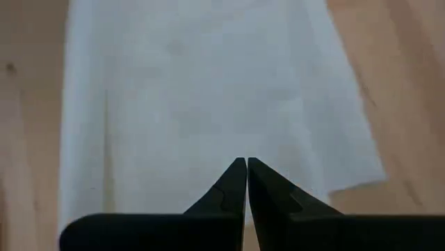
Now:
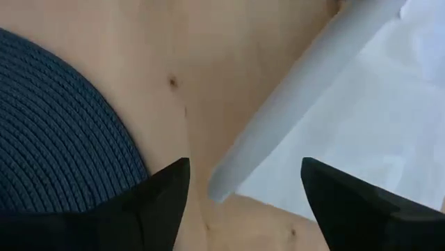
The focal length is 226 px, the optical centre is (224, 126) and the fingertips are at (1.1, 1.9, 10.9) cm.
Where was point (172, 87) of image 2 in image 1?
[10, 73]
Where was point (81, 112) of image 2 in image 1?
out of view
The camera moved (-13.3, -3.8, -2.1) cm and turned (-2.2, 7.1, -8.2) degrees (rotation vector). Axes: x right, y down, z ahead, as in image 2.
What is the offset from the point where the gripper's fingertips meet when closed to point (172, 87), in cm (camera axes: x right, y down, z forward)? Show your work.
Match in image 1: (10, 73)
Lens distortion: small
With the camera's turn undone = (10, 73) rotated by (2.2, -7.1, 8.2) degrees = (-41, 19)
Parallax in x = -41 - 172 = -213 px
Pixels from centre = -41 - 224 = -265 px
Depth = (focal length × move right - pixels from centre × move ahead) / parallax = (226 × (-13.3) - (-265) × (-2.1)) / (-213) = (-3005.8 - 556.5) / (-213) = -3562.3 / (-213) = 16.7 cm
Right of the camera = (x - centre x) × depth / focal length = (172 - 224) × 16.7 / 226 = -3.8 cm
Down from the camera = (y - centre y) × depth / focal length = (87 - 126) × 16.7 / 226 = -2.9 cm
From the fingertips = (right, down, depth) - fingertips = (-3.8, -2.9, 16.7) - (1.1, 1.9, 10.9) = (-4.9, -4.8, 5.8) cm
Between the fingers? no
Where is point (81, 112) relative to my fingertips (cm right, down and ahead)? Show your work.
Match in image 1: out of view, so can't triangulate
Depth by eye ≈ 15.3 cm
Right of the camera = (x - centre x) × depth / focal length = (81 - 224) × 15.3 / 226 = -9.7 cm
Down from the camera = (y - centre y) × depth / focal length = (112 - 126) × 15.3 / 226 = -0.9 cm
From the fingertips = (right, down, depth) - fingertips = (-9.7, -0.9, 15.3) - (1.1, 1.9, 10.9) = (-10.8, -2.8, 4.4) cm
Between the fingers? no
